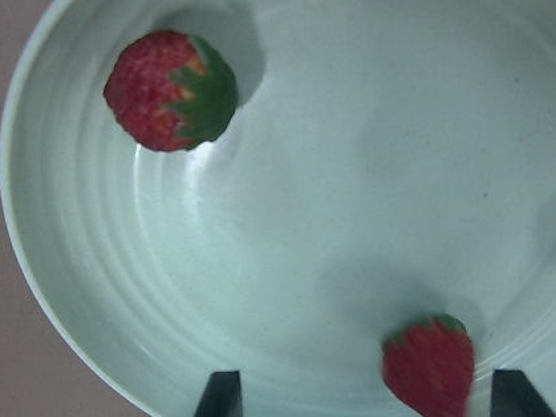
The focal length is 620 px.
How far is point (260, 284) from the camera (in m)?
0.215
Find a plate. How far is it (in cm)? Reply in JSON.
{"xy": [463, 137], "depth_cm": 17.7}
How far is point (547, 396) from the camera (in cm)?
20.9
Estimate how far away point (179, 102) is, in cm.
15.5
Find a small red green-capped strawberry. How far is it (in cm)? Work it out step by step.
Location: (171, 93)
Edges: (126, 47), (216, 137)
Size in the image = sqrt((216 - 126)**2 + (137 - 47)**2) = 127 px
Actual size ~ 3.2 cm
Distance = focal length * actual size / size in the image = 620 * 3.2 / 127 = 15.6 cm
